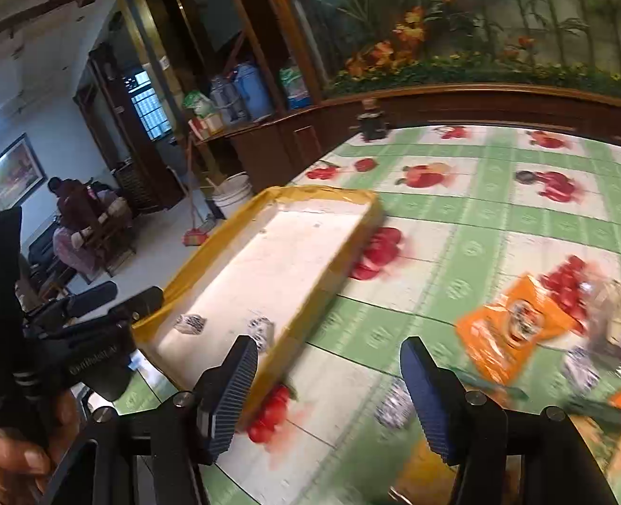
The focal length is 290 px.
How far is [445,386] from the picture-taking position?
0.252 feet

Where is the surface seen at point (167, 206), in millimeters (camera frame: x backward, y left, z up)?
(-3471, 1864, 615)

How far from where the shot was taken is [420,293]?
248 mm

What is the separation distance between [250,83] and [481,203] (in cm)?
156.2

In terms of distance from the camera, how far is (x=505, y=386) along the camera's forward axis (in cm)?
14.1

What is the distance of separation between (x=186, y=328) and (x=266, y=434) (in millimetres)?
164

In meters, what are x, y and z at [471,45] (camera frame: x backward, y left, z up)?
(-0.851, -0.646, 0.874)

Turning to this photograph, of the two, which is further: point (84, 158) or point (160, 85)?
point (84, 158)

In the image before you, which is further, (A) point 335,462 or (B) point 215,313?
(B) point 215,313

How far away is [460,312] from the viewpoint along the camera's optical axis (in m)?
0.217

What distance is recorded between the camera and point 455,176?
0.380 meters

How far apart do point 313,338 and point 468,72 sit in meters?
1.260

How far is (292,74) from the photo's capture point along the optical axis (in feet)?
4.450

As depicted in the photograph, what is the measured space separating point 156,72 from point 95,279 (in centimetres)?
234.5

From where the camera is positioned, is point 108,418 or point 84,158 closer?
point 108,418

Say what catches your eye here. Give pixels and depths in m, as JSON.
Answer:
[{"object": "packets", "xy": [505, 326], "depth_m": 0.174}]

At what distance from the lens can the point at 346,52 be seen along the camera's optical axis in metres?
1.191

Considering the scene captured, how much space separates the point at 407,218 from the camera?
13.43 inches
